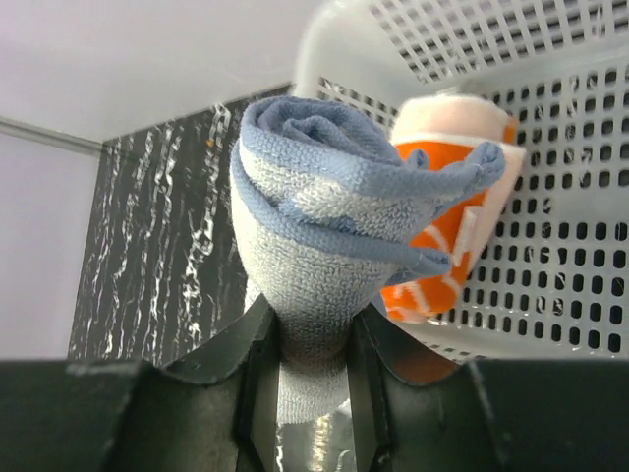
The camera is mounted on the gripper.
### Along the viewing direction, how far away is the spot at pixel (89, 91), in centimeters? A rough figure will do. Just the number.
57

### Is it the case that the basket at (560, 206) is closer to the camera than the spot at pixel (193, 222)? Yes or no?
yes

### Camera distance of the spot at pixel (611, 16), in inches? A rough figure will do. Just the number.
9

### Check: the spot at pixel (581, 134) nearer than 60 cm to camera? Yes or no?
yes

